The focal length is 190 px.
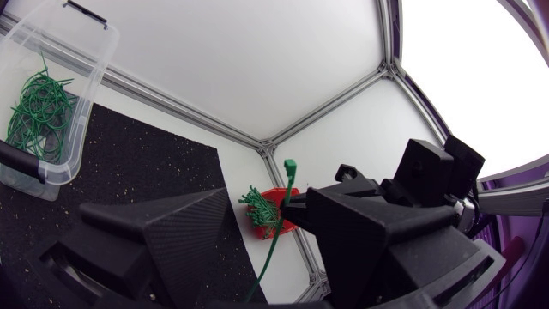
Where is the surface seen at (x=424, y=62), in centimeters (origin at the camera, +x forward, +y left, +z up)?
(48.9, -57.0, 28.1)

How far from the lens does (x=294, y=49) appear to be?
22.21 inches

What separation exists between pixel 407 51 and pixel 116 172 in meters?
0.97

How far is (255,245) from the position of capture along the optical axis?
53.7 cm

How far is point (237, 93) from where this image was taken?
647 millimetres

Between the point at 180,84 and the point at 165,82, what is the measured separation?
1.81 inches

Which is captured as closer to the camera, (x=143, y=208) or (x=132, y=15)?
(x=143, y=208)

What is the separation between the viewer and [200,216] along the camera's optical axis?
0.238 ft

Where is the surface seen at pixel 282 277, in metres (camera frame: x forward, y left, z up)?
(0.535, -0.054, -0.462)

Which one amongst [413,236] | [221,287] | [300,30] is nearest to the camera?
[413,236]

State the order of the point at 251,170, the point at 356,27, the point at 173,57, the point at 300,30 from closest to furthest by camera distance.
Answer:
1. the point at 173,57
2. the point at 300,30
3. the point at 356,27
4. the point at 251,170

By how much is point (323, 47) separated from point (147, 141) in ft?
1.98

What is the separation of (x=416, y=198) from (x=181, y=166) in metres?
0.49

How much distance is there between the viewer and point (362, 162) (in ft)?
2.45

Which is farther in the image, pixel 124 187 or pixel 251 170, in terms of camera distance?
pixel 251 170

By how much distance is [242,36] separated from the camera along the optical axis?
0.47 meters

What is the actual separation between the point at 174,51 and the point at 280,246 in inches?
28.32

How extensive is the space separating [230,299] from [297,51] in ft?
2.35

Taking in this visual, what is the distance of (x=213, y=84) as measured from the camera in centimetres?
57.7

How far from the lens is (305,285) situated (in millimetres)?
604

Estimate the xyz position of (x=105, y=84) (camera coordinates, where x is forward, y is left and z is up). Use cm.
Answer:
(35.4, 41.2, 14.2)

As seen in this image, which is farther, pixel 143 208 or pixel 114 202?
pixel 114 202

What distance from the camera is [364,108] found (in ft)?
2.62
